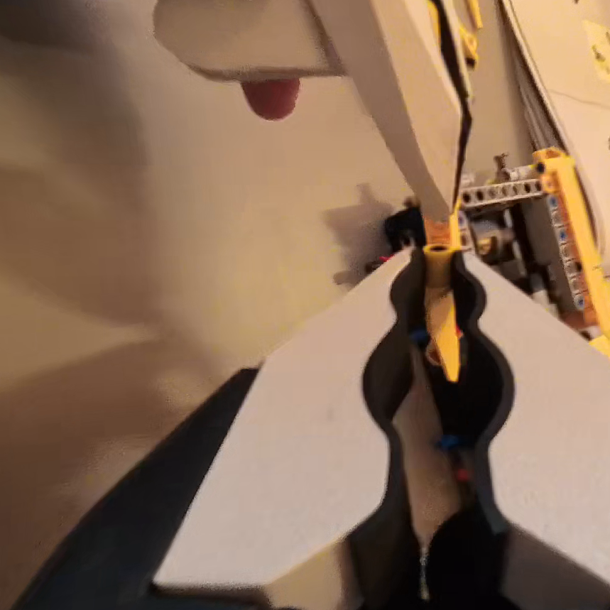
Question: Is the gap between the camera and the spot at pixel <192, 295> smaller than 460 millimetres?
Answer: yes

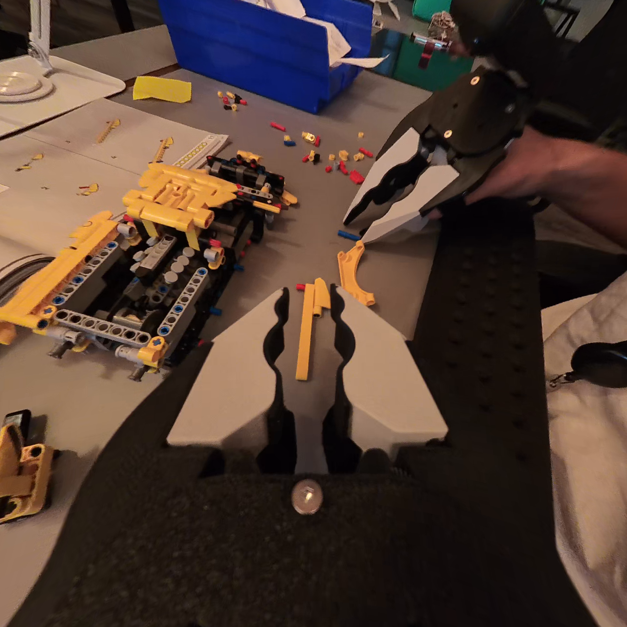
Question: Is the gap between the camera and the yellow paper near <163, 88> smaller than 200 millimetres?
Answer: no

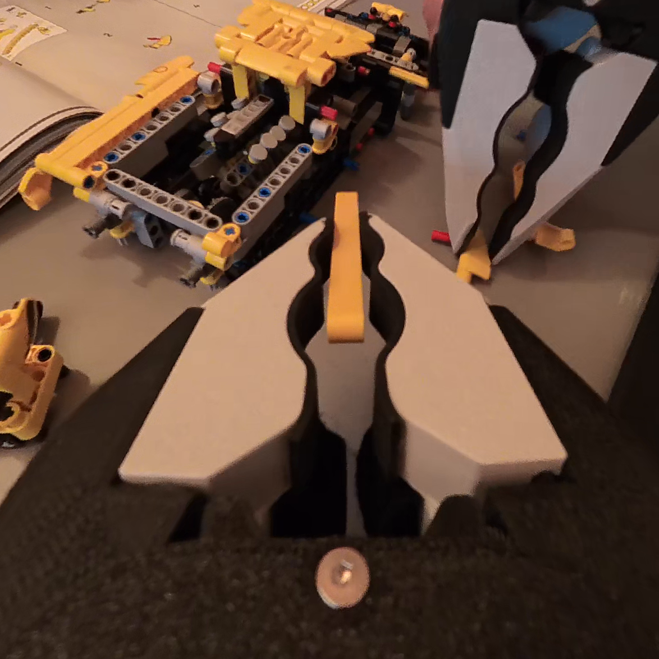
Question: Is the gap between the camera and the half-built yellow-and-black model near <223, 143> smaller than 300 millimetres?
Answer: yes

